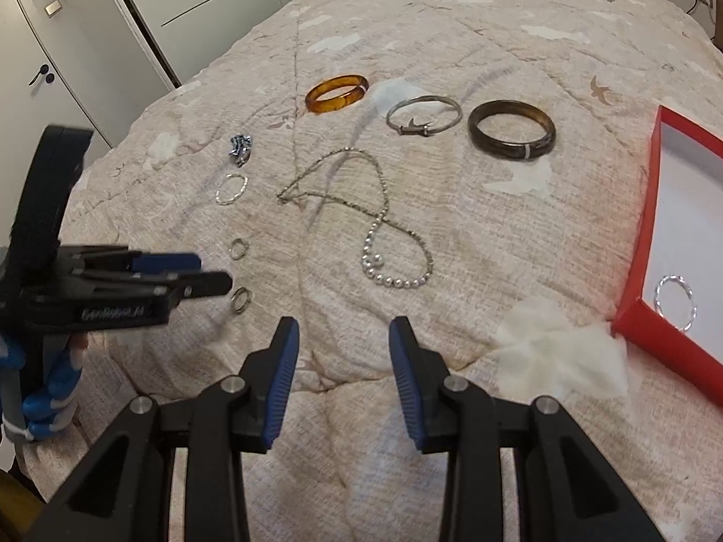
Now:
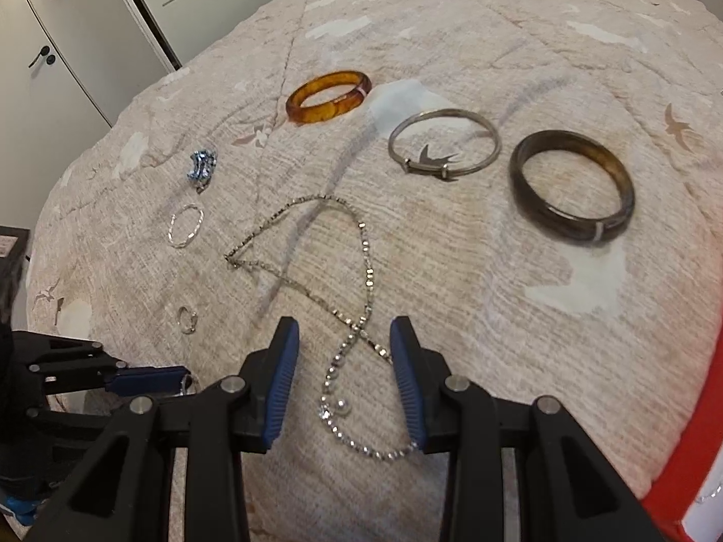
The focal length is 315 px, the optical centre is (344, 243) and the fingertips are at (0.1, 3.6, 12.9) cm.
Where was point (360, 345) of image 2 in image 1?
[384, 226]
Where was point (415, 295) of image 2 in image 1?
[415, 194]
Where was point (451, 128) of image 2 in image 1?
[428, 107]
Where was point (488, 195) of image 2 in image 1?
[454, 138]
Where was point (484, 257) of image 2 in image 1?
[454, 167]
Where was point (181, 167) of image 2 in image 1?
[221, 149]
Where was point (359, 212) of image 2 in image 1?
[373, 156]
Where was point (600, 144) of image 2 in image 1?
[532, 106]
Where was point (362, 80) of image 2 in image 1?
[361, 81]
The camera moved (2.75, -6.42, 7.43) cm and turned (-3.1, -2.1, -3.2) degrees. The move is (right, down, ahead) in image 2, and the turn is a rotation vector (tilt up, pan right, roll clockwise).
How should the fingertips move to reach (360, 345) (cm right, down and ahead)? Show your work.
Same point in image 1: (384, 226)
Lens distortion: small
With the camera's turn undone = (384, 226) rotated by (3.1, 2.1, 3.2) degrees = (397, 211)
Disparity in y = 211 − 345 = -134 px
Pixels from centre = 211 − 243 = -32 px
Depth = (focal length × move down − pixels from centre × move ahead) / disparity = (315 × (-6.42) − (-32) × 7.43) / (-134) = (-2022.3 − (-237.76)) / (-134) = -1784.54 / (-134) = 13.3 cm
Right of the camera ≈ 0.7 cm
Down from the camera ≈ 4.5 cm
Offset = (right, down, depth) − fingertips = (0.7, 4.5, 13.3) − (0.1, 3.6, 12.9) = (0.6, 0.9, 0.4) cm
Between the fingers? yes
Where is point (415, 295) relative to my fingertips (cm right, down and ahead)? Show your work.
Same point in image 1: (415, 194)
Lens distortion: small
With the camera's turn undone = (415, 194) rotated by (3.1, 2.1, 3.2) degrees = (431, 180)
Disparity in y = 180 − 295 = -115 px
Pixels from centre = 180 − 243 = -63 px
Depth = (focal length × move down − pixels from centre × move ahead) / disparity = (315 × (-6.42) − (-63) × 7.43) / (-115) = (-2022.3 − (-468.09)) / (-115) = -1554.21 / (-115) = 13.5 cm
Right of the camera = (x − centre x) × depth / focal length = (415 − 344) × 13.5 / 315 = 3.0 cm
Down from the camera = (y − centre y) × depth / focal length = (295 − 243) × 13.5 / 315 = 2.2 cm
Offset = (right, down, depth) − fingertips = (3.0, 2.2, 13.5) − (0.1, 3.6, 12.9) = (2.9, -1.4, 0.6) cm
Between the fingers? maybe
